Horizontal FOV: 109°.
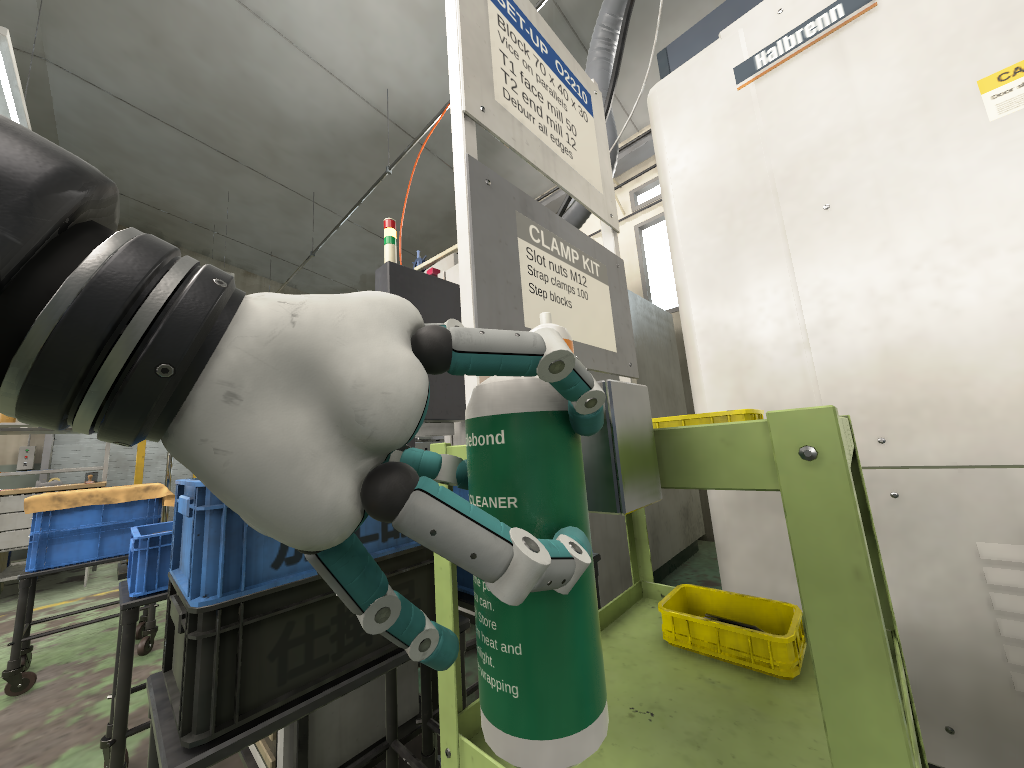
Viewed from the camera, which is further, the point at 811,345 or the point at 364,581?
the point at 811,345

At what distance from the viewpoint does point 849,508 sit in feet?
0.696

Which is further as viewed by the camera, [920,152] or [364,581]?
[920,152]

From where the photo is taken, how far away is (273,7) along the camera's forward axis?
2908 millimetres

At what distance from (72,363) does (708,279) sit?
1.280m

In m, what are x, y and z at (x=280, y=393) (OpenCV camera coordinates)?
(-0.067, 0.003, 0.107)

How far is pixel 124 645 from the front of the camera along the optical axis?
1006mm

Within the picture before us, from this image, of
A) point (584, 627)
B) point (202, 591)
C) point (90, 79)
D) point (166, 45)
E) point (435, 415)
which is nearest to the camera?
point (584, 627)

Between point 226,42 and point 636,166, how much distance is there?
3.847m

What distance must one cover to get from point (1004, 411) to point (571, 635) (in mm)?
1096

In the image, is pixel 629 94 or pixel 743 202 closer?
pixel 743 202

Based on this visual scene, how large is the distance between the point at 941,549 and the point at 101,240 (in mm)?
1266

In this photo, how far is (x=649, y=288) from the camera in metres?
3.667

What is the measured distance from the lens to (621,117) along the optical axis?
367.1 centimetres

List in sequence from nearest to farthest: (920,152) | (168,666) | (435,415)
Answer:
(168,666)
(920,152)
(435,415)

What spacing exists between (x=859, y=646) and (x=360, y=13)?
435.3 centimetres

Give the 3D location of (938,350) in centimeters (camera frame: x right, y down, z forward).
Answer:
(91.7, -7.2, 79.0)

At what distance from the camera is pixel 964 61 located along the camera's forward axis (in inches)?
31.29

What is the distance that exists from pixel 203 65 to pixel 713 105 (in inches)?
178.72

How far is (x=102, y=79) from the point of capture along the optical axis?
348.0 centimetres

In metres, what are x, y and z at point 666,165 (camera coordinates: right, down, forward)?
(0.517, -0.731, 1.230)

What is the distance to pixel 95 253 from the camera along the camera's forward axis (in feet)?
0.288

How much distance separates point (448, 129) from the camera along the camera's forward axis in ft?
12.647
